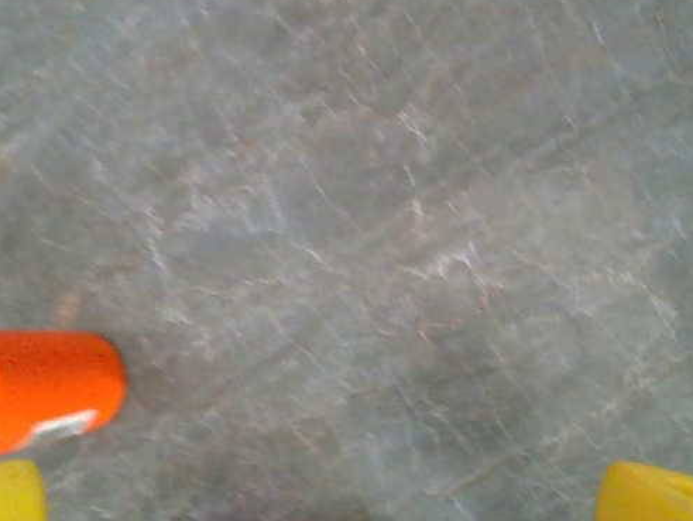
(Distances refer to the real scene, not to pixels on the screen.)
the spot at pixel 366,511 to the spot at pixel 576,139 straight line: 195 millimetres
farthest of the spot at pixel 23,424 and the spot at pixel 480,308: the spot at pixel 480,308
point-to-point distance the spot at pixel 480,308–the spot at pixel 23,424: 200 millimetres
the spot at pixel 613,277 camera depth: 245 millimetres
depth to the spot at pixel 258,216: 280 millimetres
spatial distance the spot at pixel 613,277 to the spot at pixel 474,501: 116 millimetres
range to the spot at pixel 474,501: 243 millimetres
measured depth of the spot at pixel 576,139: 256 millimetres
